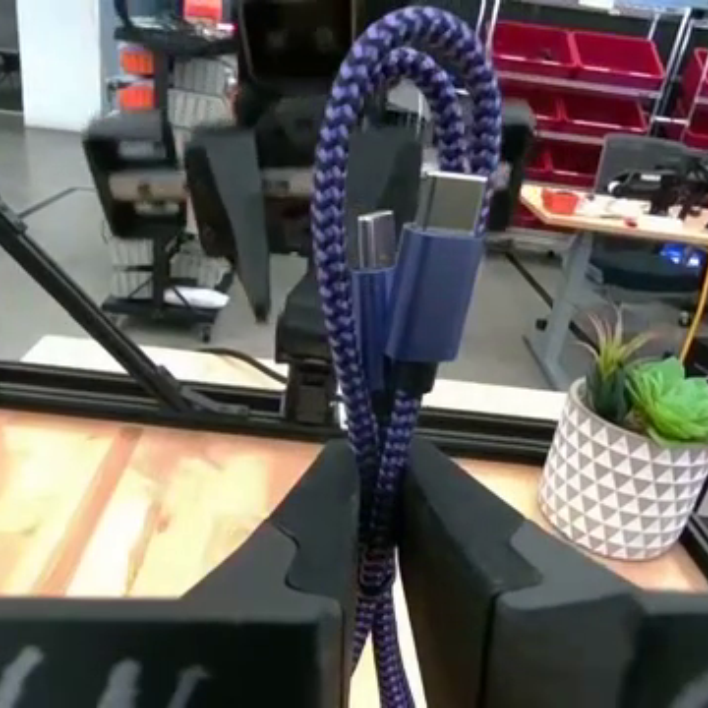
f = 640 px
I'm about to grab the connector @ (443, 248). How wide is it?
1.1 cm.
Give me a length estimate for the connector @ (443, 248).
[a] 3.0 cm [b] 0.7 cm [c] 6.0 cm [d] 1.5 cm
[a]
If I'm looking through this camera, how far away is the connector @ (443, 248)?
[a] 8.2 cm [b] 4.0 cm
[a]
